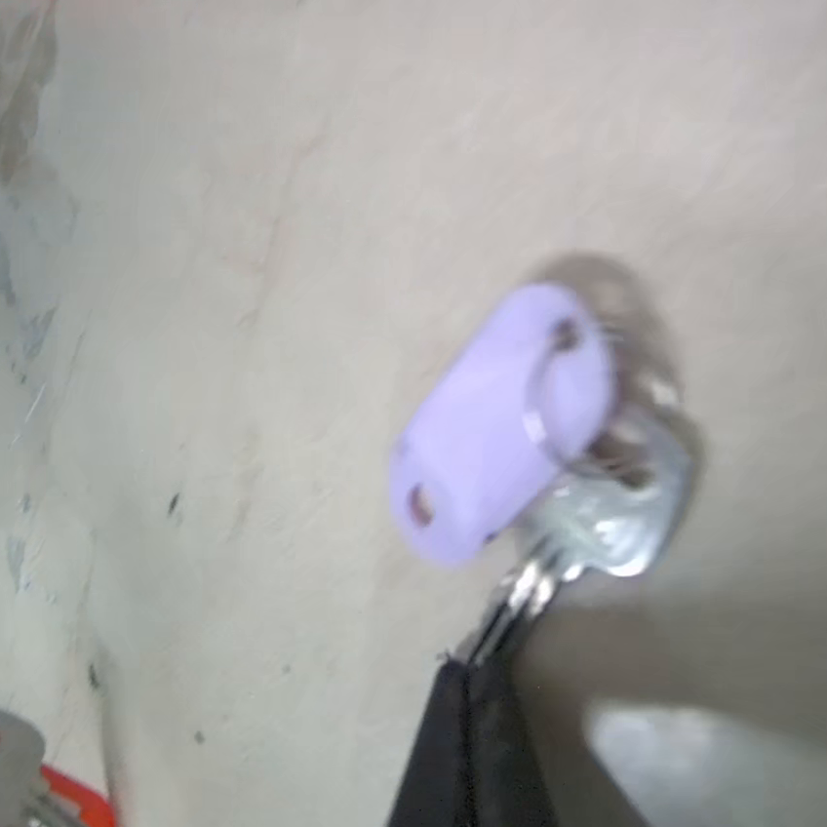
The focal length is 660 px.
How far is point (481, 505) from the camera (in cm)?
9.3
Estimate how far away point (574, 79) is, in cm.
9.4
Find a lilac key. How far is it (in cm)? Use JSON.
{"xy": [459, 500], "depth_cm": 9.6}
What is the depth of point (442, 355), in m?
0.11
